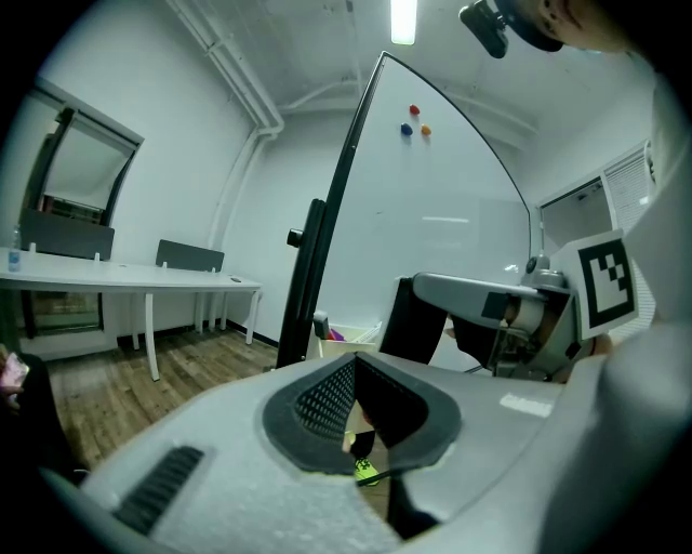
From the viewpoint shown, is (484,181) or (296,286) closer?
(296,286)

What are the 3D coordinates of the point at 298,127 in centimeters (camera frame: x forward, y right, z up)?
(180.9, -73.1, 209.4)

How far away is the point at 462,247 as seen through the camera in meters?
0.348

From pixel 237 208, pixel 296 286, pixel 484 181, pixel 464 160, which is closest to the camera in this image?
pixel 296 286

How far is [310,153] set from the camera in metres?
1.786

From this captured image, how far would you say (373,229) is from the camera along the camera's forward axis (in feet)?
0.826

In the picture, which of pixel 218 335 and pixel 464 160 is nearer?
pixel 464 160

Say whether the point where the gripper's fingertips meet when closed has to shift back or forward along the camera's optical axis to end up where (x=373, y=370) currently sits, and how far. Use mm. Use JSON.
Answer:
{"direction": "back", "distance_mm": 25}

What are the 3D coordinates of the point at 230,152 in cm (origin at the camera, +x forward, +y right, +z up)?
(143.4, -144.2, 147.1)

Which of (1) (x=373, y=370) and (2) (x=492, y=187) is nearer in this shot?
(1) (x=373, y=370)

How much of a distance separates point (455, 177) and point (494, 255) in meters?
0.300

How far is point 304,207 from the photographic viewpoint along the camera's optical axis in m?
1.788

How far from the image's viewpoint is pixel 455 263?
0.339m

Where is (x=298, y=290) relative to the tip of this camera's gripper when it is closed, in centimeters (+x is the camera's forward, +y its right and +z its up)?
(9.6, -7.5, 3.1)

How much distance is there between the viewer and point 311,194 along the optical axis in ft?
5.844

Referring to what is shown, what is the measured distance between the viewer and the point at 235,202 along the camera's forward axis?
1776 mm

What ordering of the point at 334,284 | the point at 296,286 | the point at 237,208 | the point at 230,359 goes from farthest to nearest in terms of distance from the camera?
the point at 237,208, the point at 230,359, the point at 334,284, the point at 296,286

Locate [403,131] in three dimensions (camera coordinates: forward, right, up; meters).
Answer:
(0.263, 0.110, 0.291)

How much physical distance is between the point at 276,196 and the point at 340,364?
86.55 inches

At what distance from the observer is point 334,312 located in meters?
0.237

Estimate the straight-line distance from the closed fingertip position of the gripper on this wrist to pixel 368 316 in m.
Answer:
0.148

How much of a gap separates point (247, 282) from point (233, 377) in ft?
3.198

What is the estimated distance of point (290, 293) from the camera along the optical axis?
0.204 metres

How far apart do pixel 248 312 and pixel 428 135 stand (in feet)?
7.670

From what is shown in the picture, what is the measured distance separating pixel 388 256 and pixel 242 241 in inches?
85.44

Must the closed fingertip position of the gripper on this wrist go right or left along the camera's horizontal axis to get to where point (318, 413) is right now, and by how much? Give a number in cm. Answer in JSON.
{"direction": "left", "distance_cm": 2.3}

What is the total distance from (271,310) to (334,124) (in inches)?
101.47
